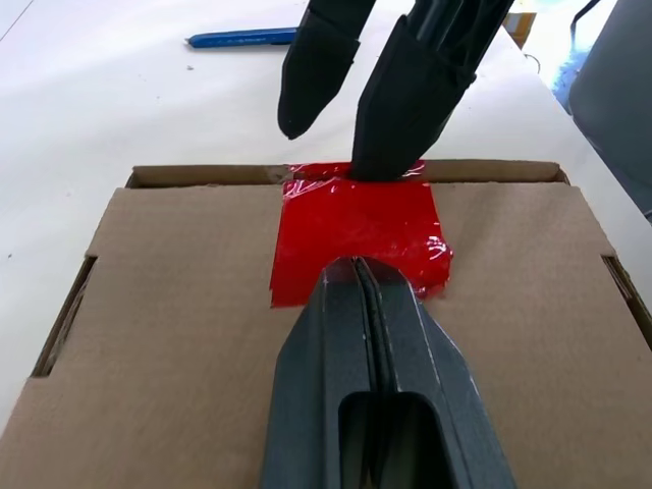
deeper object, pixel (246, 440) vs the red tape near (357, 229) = the red tape near (357, 229)
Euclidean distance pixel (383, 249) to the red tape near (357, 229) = 0.010 m
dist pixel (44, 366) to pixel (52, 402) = 0.010 m
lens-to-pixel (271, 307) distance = 0.101 m
